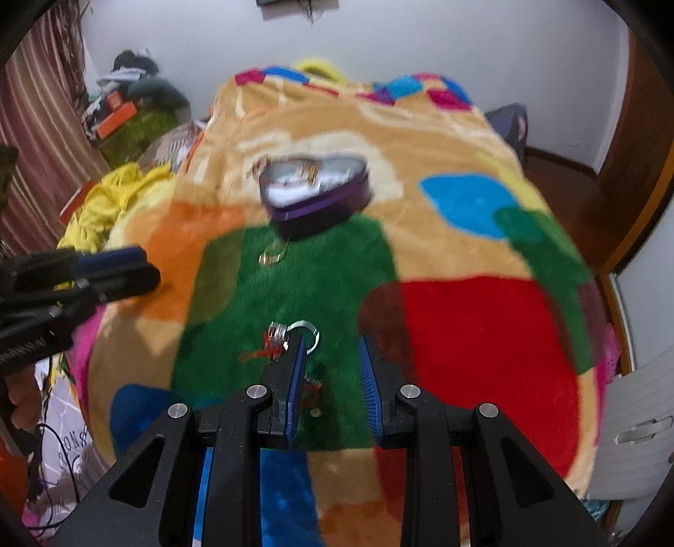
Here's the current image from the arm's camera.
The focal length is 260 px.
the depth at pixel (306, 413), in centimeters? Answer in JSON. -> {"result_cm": 12.4}
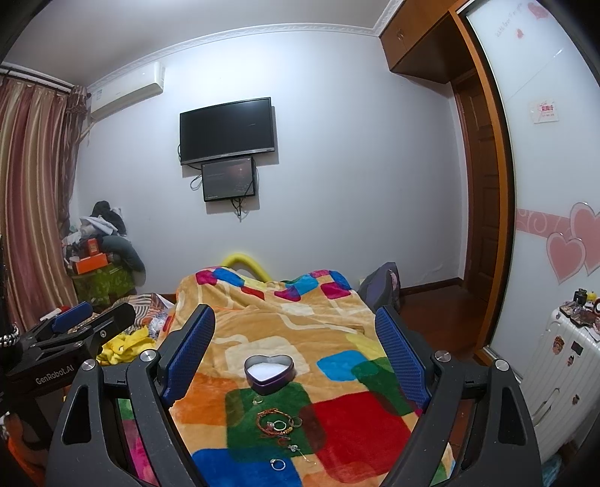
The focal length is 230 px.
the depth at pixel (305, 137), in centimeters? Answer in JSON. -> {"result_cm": 157.5}
